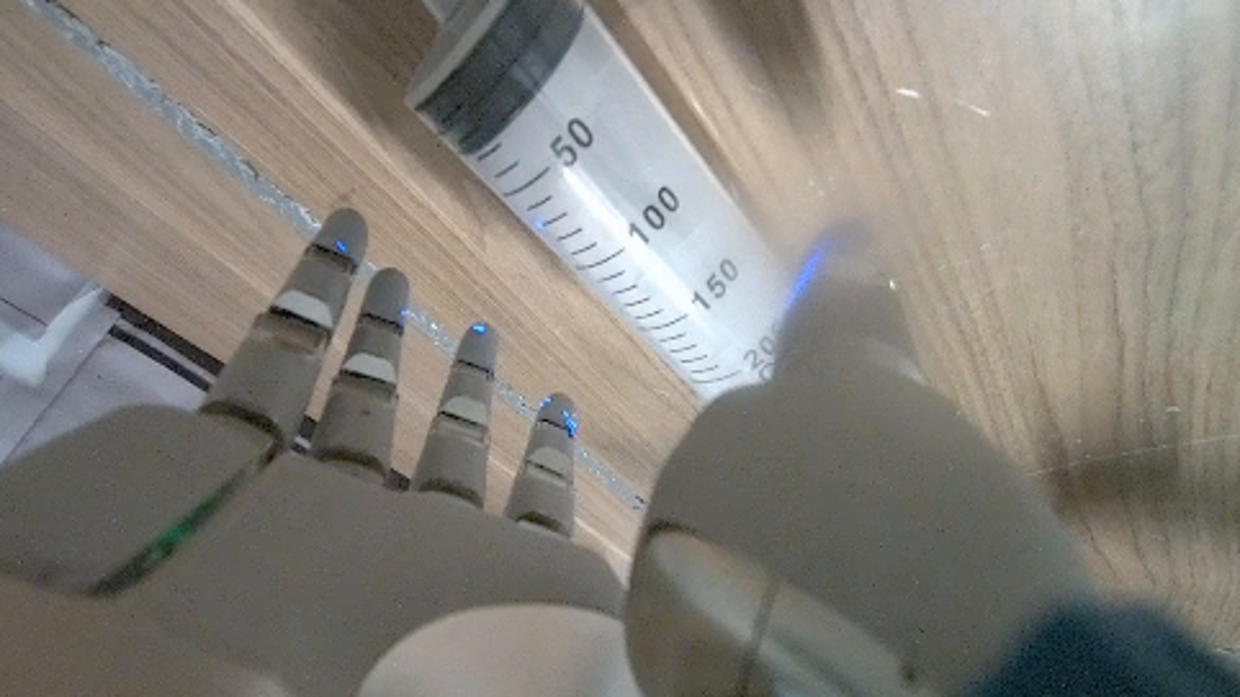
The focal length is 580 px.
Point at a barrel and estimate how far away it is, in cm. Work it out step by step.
Pixel: (592, 183)
Edges: (542, 241), (681, 130)
Size in the image = sqrt((681 - 542)^2 + (241 - 130)^2) = 178 px
True size ≈ 4.4 cm
Depth = focal length * true size / size in the image = 580 * 4.4 / 178 = 14.3 cm
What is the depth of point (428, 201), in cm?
23.9
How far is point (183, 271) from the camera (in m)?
0.364
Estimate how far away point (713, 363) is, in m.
0.180
